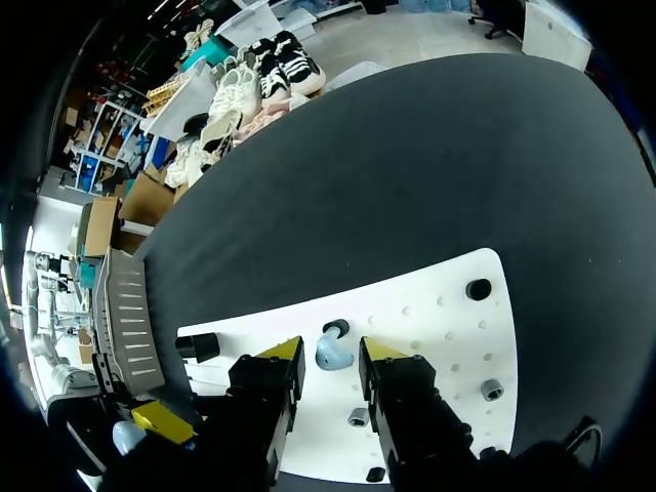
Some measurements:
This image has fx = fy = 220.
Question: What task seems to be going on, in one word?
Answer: Grasping

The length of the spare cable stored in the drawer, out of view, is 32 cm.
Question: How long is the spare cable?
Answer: 32 cm

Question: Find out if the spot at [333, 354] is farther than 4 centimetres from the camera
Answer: Yes

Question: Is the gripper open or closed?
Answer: It's open

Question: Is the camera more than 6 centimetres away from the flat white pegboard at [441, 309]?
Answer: Yes

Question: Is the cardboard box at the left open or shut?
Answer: The cardboard box looks open.

